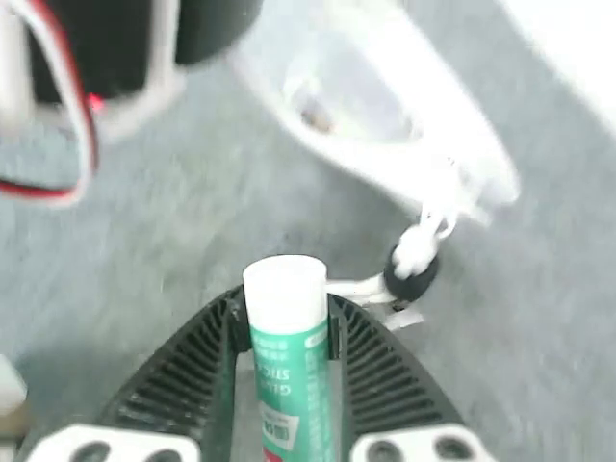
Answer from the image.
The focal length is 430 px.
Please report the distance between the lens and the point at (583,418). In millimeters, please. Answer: around 287 mm
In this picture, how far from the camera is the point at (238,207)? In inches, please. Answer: around 12.0 in
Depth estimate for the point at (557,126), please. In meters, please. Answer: around 0.382 m
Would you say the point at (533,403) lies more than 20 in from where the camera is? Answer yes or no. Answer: no
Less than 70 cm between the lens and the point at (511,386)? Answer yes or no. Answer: yes
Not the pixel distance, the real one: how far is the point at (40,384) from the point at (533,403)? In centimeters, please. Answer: around 30.1 cm
